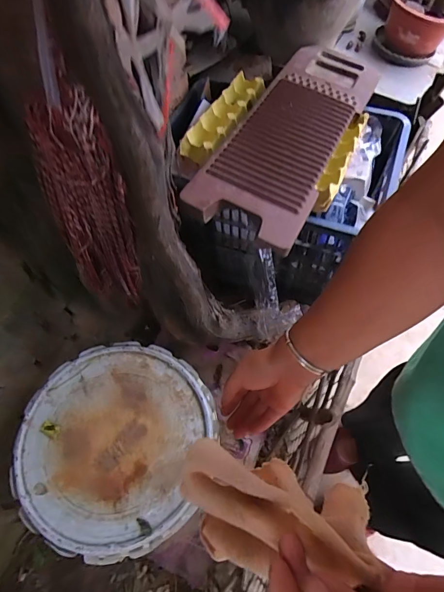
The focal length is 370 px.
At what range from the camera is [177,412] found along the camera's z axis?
58.9 cm

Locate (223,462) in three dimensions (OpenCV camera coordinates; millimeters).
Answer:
(1, 147, 322)

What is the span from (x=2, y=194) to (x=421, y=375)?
2.316 ft

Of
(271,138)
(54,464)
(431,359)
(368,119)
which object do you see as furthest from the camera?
(368,119)

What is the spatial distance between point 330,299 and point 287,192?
310 millimetres

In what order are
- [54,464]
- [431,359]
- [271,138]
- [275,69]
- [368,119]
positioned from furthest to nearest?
1. [275,69]
2. [368,119]
3. [271,138]
4. [54,464]
5. [431,359]

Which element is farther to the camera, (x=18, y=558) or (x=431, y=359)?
(x=18, y=558)

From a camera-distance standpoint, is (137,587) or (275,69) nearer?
(137,587)

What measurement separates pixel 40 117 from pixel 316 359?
0.433 meters

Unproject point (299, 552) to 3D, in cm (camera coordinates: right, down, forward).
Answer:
(4.3, 14.1, 20.2)

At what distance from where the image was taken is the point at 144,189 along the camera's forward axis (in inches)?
17.08

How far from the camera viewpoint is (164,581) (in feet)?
2.567

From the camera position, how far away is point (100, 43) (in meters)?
0.308

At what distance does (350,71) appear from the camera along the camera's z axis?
2.641 feet

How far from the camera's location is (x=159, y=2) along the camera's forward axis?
30.8cm

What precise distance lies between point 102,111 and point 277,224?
0.969 ft

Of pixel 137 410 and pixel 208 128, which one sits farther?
pixel 208 128

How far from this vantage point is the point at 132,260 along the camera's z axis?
2.222 feet

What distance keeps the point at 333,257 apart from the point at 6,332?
62.0cm

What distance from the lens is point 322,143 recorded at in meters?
0.656

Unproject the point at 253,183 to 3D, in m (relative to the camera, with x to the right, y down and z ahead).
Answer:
(0.052, -0.184, 0.598)

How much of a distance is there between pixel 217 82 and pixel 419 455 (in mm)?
864

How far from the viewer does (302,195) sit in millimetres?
589
